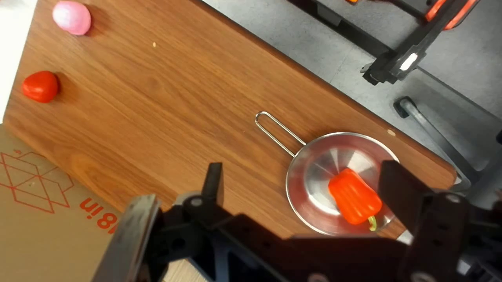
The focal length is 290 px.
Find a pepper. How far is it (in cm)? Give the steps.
Location: (358, 201)
Endpoints: (332, 178), (376, 221)
Size in the image = sqrt((376 - 332)^2 + (221 - 178)^2) = 62 px
Physical size: about 7.1 cm
Distance = focal length * physical size / size in the image = 290 * 7.1 / 62 = 33.2 cm
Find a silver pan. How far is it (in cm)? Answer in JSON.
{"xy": [342, 150], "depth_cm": 35.9}
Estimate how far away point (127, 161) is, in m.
0.448
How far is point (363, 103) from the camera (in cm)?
108.6
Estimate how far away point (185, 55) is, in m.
0.378
